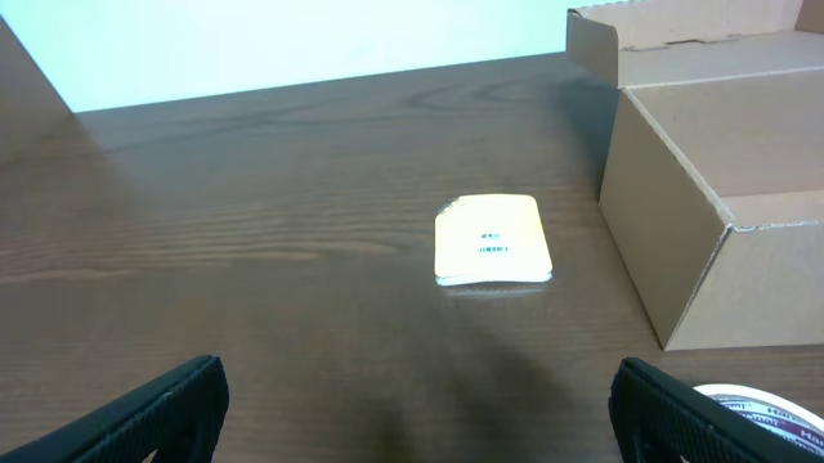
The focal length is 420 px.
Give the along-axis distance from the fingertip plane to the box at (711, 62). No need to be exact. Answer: Around 26 cm forward.
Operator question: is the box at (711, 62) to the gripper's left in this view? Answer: no
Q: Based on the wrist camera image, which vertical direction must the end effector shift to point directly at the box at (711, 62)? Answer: Needs to go up.
